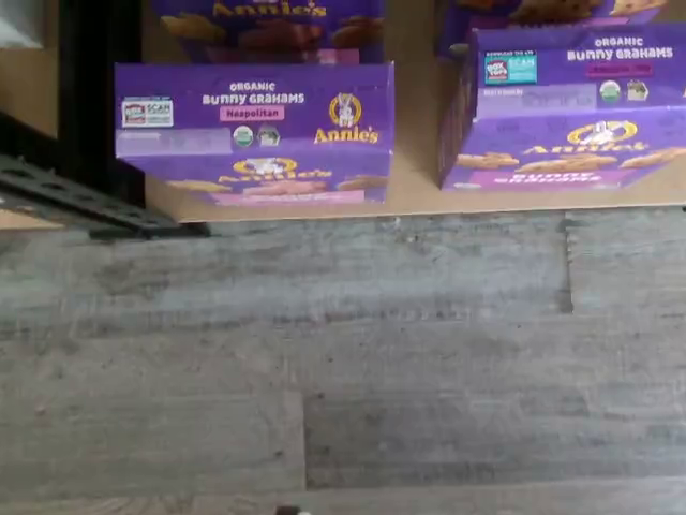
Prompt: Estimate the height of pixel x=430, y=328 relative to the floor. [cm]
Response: around 0.0 centimeters

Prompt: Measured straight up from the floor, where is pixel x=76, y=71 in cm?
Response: around 13.9 centimeters

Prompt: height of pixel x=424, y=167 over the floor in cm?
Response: around 7.2 centimeters

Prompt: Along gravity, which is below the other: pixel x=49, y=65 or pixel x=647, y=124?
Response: pixel x=49, y=65

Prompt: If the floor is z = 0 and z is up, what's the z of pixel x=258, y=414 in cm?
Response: around 0.0 centimeters

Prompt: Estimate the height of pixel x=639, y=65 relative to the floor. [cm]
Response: around 27.0 centimeters

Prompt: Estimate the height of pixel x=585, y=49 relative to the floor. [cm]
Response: around 27.1 centimeters

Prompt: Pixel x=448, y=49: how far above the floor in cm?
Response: around 9.6 centimeters

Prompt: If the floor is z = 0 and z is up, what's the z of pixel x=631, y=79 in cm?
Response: around 26.9 centimeters

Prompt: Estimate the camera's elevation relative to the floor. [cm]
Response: around 57.9 centimeters

